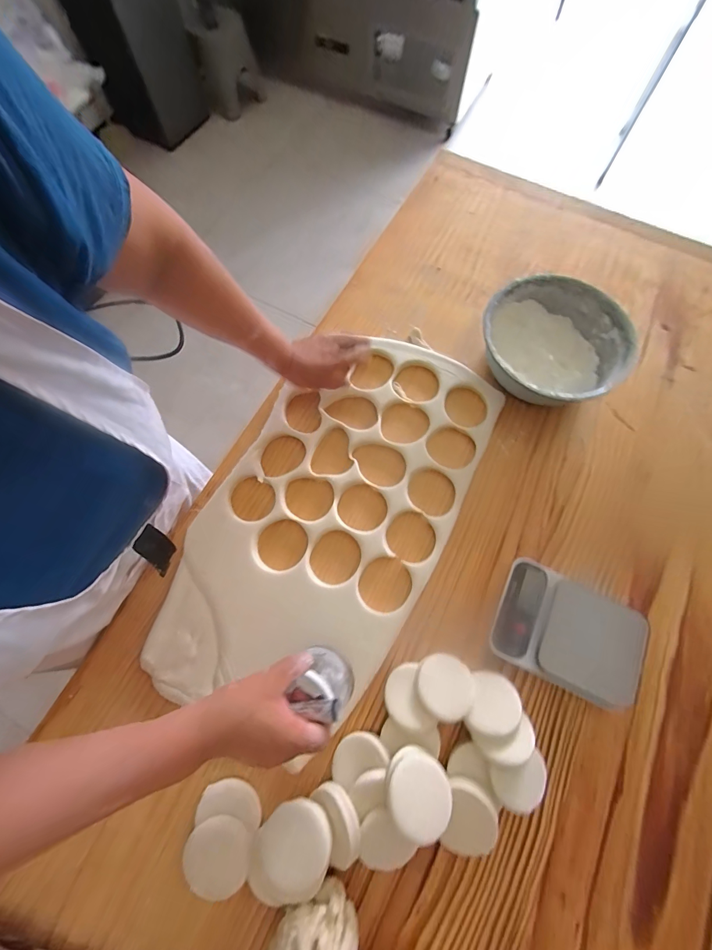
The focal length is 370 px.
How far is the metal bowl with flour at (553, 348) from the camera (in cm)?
59.3
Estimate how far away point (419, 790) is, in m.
0.396
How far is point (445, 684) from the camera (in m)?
0.452
